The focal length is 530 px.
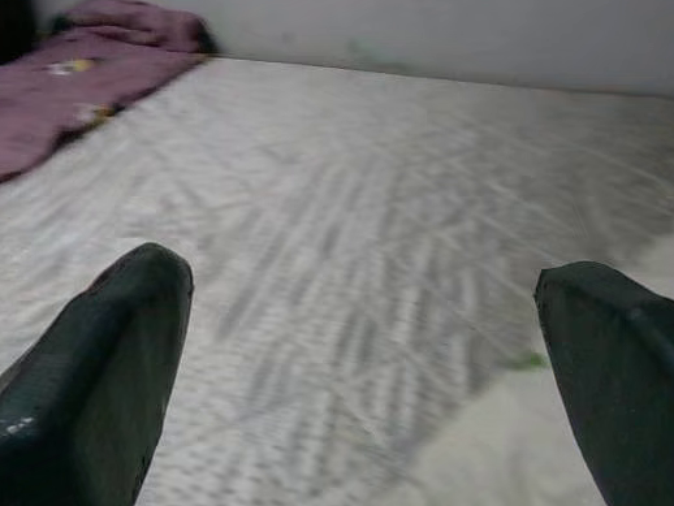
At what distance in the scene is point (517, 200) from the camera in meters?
0.893

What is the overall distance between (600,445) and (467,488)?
338mm

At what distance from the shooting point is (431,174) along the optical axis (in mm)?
955

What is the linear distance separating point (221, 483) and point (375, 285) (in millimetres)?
320

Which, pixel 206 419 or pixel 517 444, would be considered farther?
pixel 206 419

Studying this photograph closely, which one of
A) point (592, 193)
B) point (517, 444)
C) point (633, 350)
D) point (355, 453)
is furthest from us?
point (592, 193)

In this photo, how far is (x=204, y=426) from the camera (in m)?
0.517

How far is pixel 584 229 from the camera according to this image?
0.831m

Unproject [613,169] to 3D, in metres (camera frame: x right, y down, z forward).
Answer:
(0.516, -0.155, 0.996)

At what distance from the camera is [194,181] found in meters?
0.915

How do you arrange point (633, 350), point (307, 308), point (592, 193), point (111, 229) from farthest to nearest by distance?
point (592, 193) → point (111, 229) → point (307, 308) → point (633, 350)

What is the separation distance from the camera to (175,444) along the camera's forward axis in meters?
0.500

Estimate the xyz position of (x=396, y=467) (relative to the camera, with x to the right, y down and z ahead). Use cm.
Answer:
(5.5, 19.8, 48.8)

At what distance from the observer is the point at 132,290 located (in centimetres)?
7.6

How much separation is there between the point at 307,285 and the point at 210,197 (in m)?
0.284

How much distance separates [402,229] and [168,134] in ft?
1.820

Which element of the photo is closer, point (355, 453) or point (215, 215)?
point (355, 453)

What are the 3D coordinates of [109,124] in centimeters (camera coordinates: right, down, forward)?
(-48.5, -27.5, 111.6)

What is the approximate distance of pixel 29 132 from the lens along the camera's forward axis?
1018mm

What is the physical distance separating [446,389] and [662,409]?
518 millimetres

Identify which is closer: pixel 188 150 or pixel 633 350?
pixel 633 350

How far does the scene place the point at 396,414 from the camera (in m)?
0.536

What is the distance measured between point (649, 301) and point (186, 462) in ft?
1.588
